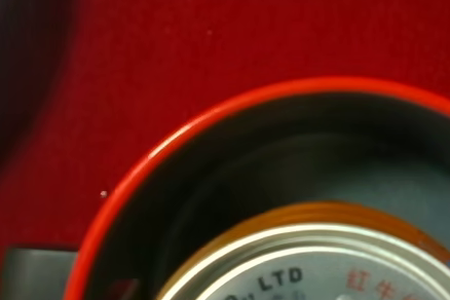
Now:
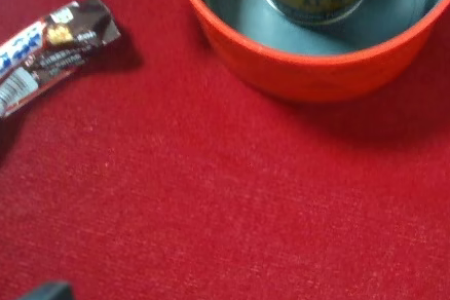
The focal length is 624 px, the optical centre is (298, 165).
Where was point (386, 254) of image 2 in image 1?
out of view
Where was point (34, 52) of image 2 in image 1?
out of view
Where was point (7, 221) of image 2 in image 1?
out of view
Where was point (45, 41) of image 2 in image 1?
out of view
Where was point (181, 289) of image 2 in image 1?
out of view
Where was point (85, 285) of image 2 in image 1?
out of view
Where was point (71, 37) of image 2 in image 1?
out of view
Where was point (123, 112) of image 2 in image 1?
out of view
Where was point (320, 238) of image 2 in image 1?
out of view
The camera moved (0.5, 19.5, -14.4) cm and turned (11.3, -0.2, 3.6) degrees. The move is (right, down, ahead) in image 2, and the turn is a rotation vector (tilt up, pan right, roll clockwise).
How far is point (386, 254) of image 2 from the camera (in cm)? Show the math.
Match in image 1: out of view, so can't triangulate
Depth ~ 32.9 cm
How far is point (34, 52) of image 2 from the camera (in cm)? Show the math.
Match in image 1: out of view, so can't triangulate
Depth ~ 33.2 cm
